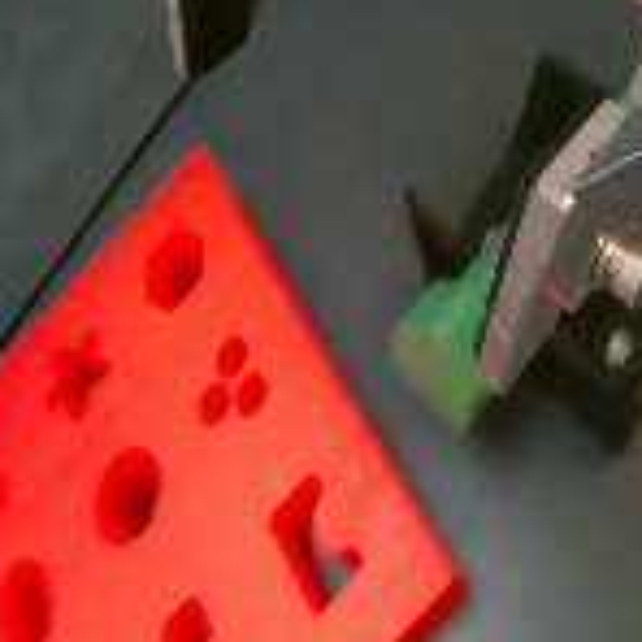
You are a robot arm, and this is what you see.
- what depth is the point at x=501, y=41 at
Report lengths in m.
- 0.413 m
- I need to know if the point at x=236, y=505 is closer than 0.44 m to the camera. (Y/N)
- Y
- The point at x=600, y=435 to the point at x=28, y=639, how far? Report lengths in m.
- 0.300 m
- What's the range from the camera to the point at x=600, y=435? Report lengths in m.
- 0.325 m
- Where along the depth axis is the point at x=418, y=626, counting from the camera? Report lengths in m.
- 0.300 m
